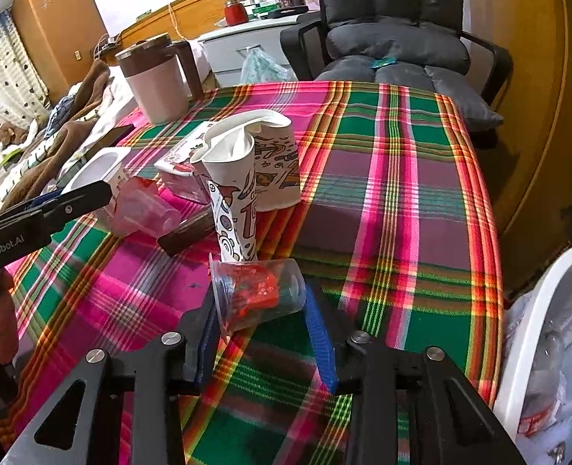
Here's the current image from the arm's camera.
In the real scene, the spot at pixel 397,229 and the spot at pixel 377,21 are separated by 708 mm, point to point.
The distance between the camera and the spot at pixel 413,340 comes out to 110 mm.
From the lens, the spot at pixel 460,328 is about 106 mm away.
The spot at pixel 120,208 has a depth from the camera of 165 mm.
